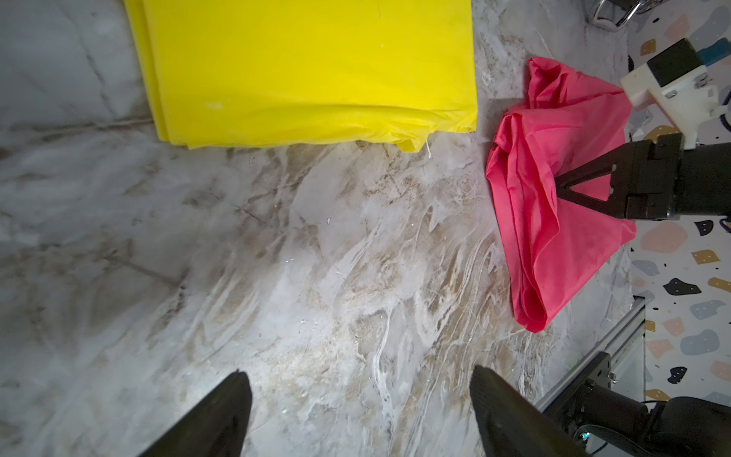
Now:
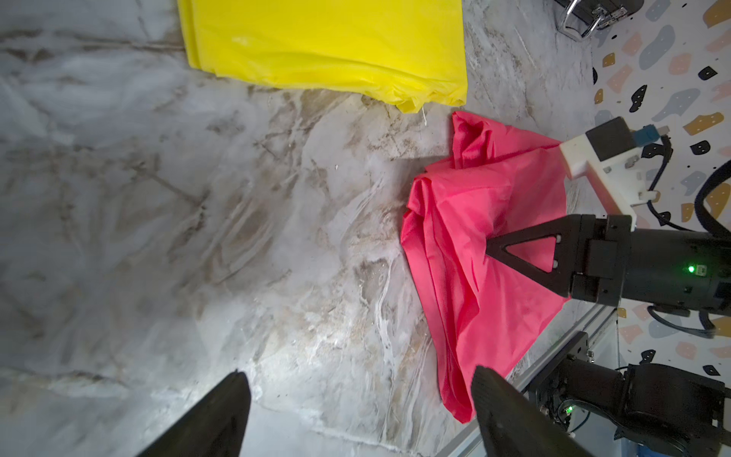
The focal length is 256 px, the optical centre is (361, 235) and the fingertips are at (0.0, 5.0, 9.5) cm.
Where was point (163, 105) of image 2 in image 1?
[133, 186]
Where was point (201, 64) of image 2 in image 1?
[171, 140]
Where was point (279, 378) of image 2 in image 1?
[269, 447]
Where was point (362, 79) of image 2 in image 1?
[354, 126]
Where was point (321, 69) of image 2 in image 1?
[307, 123]
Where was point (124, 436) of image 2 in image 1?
out of view
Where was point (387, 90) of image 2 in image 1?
[383, 133]
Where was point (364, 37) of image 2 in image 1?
[356, 77]
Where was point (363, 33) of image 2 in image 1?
[354, 73]
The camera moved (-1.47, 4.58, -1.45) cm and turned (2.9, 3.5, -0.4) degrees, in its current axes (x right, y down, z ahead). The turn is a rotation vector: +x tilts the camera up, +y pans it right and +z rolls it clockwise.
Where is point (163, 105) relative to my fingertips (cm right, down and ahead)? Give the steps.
In image 1: (133, 186)
Lens distortion: small
With the camera's turn undone = (133, 186) rotated by (-2.9, -3.5, 0.4) degrees = (106, 195)
Shift in y = 195 - 105 = 90 px
Pixels from centre = 195 - 235 = -40 px
Depth = (focal length · move down - pixels from centre · move ahead) / shift = (256 · 4.58 - (-40) · (-1.45)) / 90 = (1172.48 - 58) / 90 = 1114.48 / 90 = 12.4 cm
Right of the camera ≈ -9.6 cm
Down from the camera ≈ -5.8 cm
Offset = (right, down, depth) - fingertips = (-9.6, -5.8, 12.4) - (0.0, 5.0, 9.5) = (-9.6, -10.8, 2.9) cm
Between the fingers? no
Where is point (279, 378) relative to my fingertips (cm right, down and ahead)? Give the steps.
In image 1: (269, 447)
Lens distortion: small
With the camera's turn undone = (269, 447) rotated by (-2.9, -3.5, 0.4) degrees = (245, 475)
Shift in y = 475 - 378 = 97 px
Pixels from centre = 475 - 235 = 240 px
Depth = (focal length · move down - pixels from centre · move ahead) / shift = (256 · 4.58 - 240 · (-1.45)) / 97 = (1172.48 - (-348)) / 97 = 1520.48 / 97 = 15.7 cm
Right of the camera ≈ -5.0 cm
Down from the camera ≈ 8.2 cm
Offset = (right, down, depth) - fingertips = (-5.0, 8.2, 15.7) - (0.0, 5.0, 9.5) = (-5.0, 3.2, 6.2) cm
Between the fingers? no
